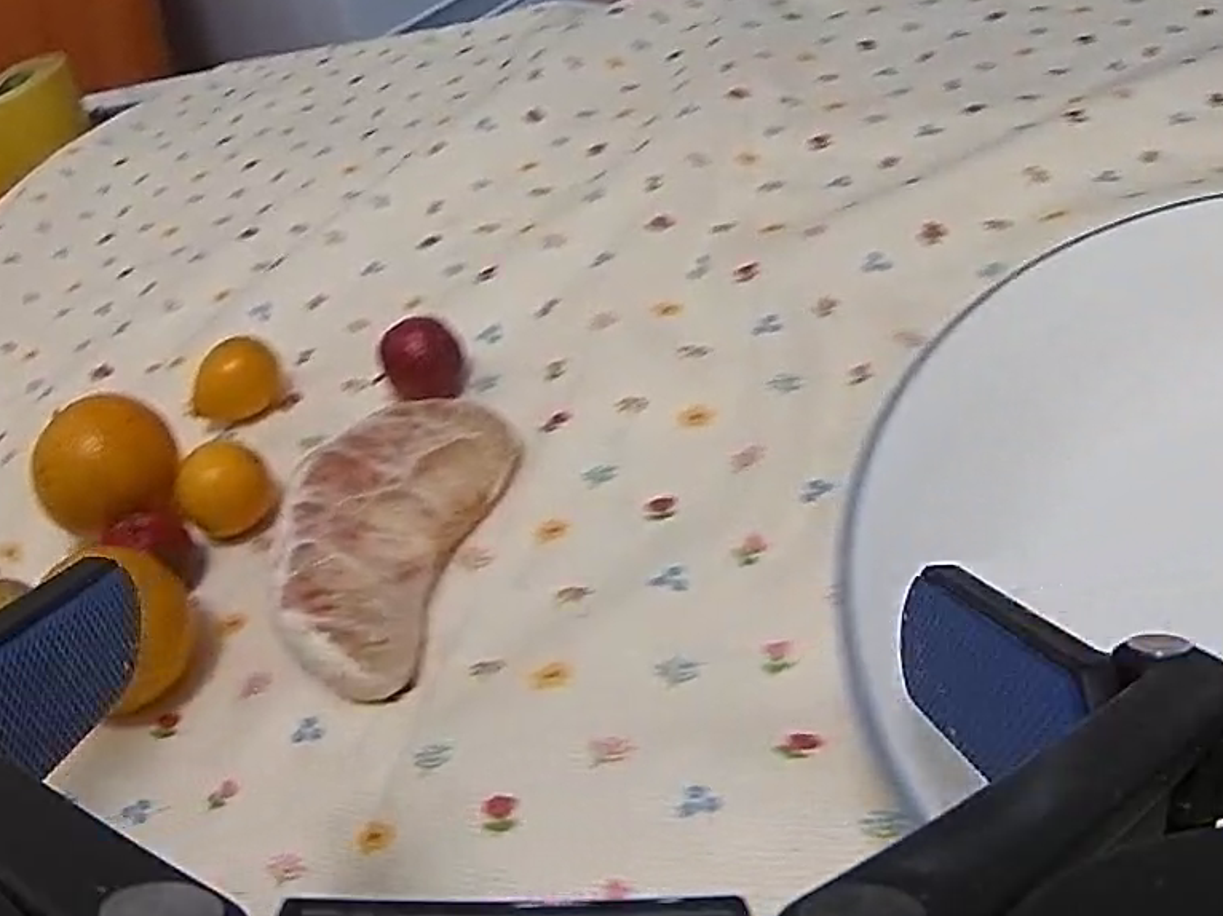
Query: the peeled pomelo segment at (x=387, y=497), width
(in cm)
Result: About 4.0 cm, judging by the image.
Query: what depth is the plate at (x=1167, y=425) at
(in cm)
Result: That's 22.5 cm.
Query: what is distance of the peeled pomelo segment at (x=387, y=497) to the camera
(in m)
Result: The camera is 0.277 m from the peeled pomelo segment at (x=387, y=497).
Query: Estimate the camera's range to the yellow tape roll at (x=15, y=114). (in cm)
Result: Estimated at 59.9 cm.
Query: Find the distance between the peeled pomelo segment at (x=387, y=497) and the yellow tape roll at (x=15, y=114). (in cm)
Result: Estimated: 42.7 cm.
